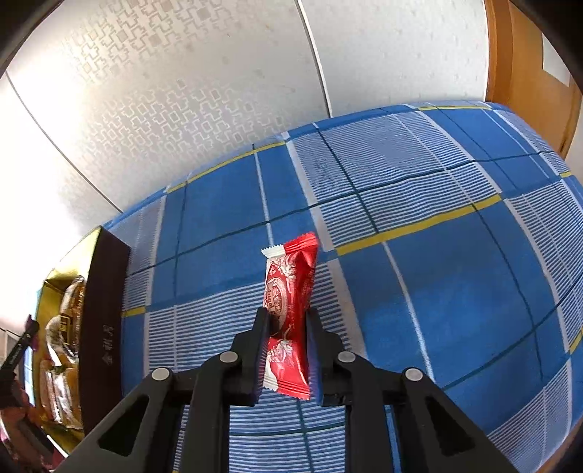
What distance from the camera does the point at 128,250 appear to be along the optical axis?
0.230 m

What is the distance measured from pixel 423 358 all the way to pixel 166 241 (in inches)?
9.82

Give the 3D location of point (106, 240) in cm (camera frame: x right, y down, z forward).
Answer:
(-20.6, -1.4, 19.4)

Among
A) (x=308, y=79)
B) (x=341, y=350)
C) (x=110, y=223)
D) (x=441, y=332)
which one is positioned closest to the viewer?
(x=341, y=350)

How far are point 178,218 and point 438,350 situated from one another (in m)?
0.263

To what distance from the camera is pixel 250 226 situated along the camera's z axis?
188mm

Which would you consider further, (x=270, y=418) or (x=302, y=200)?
(x=302, y=200)

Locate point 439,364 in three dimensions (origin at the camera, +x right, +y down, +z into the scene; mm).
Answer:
(89, 65, 96)

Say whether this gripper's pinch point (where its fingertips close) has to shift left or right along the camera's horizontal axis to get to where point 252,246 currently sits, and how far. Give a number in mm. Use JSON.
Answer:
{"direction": "left", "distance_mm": 29}

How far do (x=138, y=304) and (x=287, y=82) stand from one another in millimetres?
314

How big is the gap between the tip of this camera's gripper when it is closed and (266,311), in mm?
21

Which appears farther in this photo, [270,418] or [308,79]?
[308,79]

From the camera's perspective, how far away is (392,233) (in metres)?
0.147

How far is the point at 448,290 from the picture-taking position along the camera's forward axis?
115mm

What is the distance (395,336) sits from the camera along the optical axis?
0.114 meters

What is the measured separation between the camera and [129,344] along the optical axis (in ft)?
0.545

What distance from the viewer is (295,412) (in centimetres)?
10.9

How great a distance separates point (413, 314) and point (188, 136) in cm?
32.6

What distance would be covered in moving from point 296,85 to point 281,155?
0.380ft

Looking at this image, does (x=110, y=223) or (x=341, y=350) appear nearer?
(x=341, y=350)

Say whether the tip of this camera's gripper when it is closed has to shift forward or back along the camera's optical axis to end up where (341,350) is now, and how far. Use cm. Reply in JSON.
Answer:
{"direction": "back", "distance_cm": 4.4}

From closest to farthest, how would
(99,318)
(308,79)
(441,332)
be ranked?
(441,332), (99,318), (308,79)

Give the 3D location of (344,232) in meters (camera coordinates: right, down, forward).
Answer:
(0.042, -0.015, 0.159)

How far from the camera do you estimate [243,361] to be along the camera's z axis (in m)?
0.078

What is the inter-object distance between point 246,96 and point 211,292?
24.3 cm

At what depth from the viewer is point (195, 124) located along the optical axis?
0.248m

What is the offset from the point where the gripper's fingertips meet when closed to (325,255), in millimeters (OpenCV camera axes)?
(25, -35, 25)
